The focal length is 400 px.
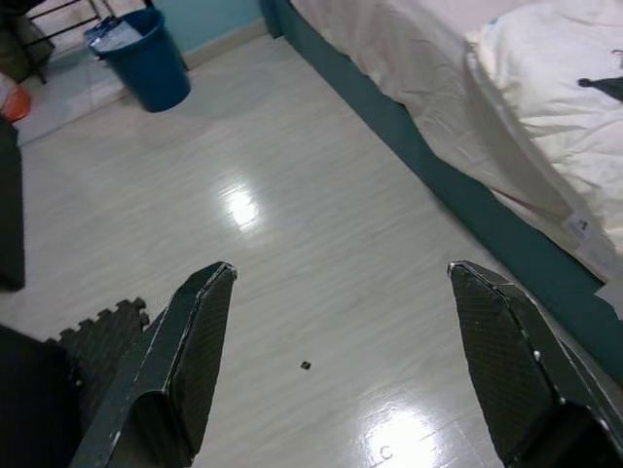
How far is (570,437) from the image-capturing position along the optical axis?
6.5 cm

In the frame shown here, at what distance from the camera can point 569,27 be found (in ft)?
1.752

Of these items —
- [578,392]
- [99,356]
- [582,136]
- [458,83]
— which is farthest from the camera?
[99,356]

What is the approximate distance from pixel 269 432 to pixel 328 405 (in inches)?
5.14

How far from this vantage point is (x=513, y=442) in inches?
3.06

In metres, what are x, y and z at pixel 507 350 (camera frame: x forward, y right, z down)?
(0.080, 0.038, 0.023)

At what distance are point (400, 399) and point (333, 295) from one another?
0.880 feet

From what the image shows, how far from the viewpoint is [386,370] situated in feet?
2.706

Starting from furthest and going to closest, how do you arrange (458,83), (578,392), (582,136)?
(458,83) → (582,136) → (578,392)

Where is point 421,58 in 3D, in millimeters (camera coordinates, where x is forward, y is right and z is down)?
(768, 204, -336)

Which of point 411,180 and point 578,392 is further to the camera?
point 411,180

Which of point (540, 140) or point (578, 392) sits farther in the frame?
point (540, 140)

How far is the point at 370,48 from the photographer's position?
0.940 m

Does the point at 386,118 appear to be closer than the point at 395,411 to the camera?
No

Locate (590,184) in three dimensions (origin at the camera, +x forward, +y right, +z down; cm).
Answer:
(47.4, 32.7, -5.9)

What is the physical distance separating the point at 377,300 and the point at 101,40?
135.2 centimetres

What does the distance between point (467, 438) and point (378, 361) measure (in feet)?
0.692

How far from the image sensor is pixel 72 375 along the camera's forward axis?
0.932 metres

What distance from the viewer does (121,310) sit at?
104.9 cm

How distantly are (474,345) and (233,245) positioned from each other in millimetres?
1039

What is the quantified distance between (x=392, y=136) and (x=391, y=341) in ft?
1.847

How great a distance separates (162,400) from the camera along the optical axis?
6.6cm

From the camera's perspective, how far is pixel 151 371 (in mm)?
68
